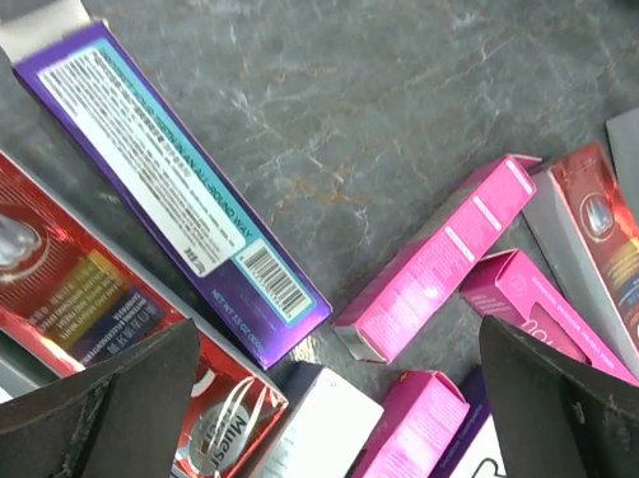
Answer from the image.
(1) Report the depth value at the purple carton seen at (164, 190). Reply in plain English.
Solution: 241 mm or so.
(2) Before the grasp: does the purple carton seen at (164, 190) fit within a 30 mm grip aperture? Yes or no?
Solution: No
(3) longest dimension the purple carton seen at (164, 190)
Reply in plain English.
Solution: Looks like 207 mm.
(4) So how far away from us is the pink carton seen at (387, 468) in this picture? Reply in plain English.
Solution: Looks like 267 mm.
